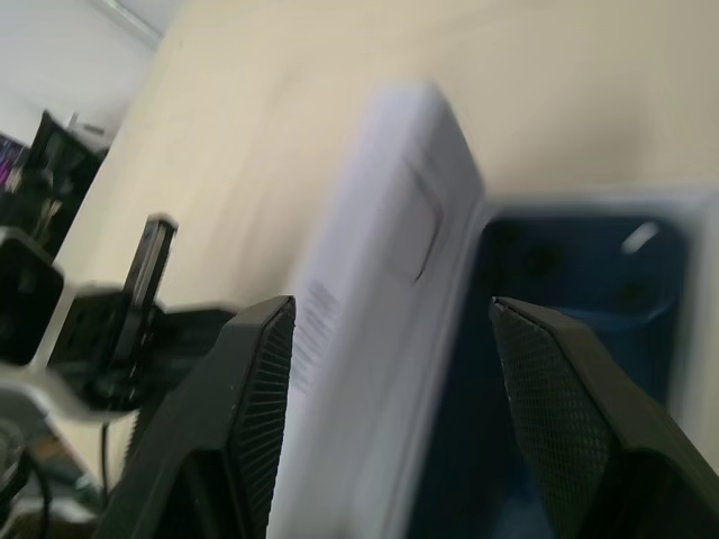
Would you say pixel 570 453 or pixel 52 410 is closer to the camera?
pixel 570 453

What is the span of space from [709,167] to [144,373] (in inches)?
9.18

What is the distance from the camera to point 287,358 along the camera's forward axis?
0.09 m

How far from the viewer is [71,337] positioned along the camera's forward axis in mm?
172

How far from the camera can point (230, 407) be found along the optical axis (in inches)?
2.43

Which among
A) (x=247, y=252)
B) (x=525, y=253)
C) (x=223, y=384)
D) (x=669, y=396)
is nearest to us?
(x=223, y=384)

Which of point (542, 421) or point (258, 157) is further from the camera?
point (258, 157)

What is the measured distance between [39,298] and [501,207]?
18.9cm

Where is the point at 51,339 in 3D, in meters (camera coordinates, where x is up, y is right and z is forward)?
(-0.027, -0.116, 0.169)

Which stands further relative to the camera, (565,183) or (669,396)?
(565,183)

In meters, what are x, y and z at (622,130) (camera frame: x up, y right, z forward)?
(0.055, 0.108, 0.175)

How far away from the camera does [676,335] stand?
13.9cm

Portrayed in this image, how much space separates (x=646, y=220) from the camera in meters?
0.16

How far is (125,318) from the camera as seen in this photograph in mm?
185

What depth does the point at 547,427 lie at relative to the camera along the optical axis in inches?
2.94

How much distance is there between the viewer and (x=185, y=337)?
0.641 ft

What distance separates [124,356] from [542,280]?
17.4 centimetres

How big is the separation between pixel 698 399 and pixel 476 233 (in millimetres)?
94

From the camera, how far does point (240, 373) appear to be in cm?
6.7

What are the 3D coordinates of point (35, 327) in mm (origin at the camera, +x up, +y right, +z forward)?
(-22, -121, 166)

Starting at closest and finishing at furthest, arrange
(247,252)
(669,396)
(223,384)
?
(223,384) → (669,396) → (247,252)

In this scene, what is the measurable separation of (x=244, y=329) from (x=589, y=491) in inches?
2.31
